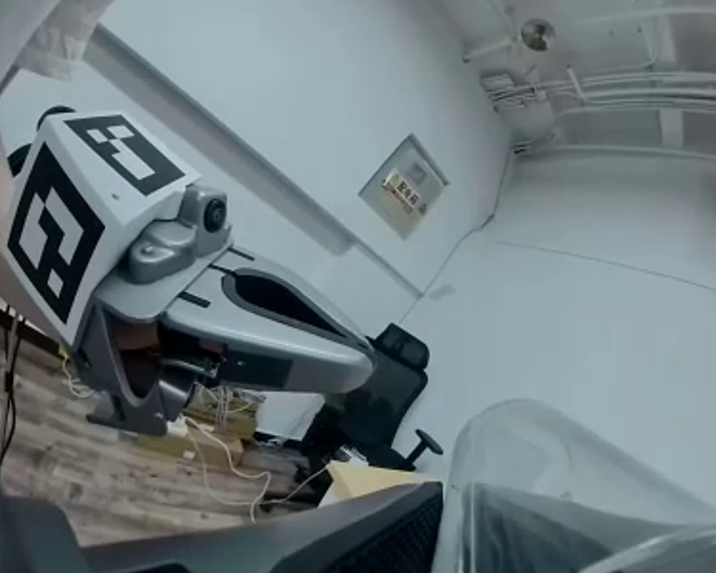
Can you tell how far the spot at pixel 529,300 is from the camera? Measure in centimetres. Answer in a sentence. The range from the camera to the spot at pixel 529,300 is 143.6 centimetres.
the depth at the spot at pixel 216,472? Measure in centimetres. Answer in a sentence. The distance from the camera to the spot at pixel 216,472 is 130.4 centimetres.
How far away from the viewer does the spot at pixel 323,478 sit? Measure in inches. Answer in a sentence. Looking through the camera, the spot at pixel 323,478 is about 42.4 inches away.
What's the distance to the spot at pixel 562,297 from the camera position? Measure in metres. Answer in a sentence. In camera coordinates, the spot at pixel 562,297 has a depth of 1.285 metres.
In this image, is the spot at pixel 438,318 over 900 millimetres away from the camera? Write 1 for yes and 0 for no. 1
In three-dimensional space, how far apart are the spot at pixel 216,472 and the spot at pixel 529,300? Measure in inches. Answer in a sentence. A string stretched from the spot at pixel 216,472 to the spot at pixel 529,300 would measure 76.7 inches.
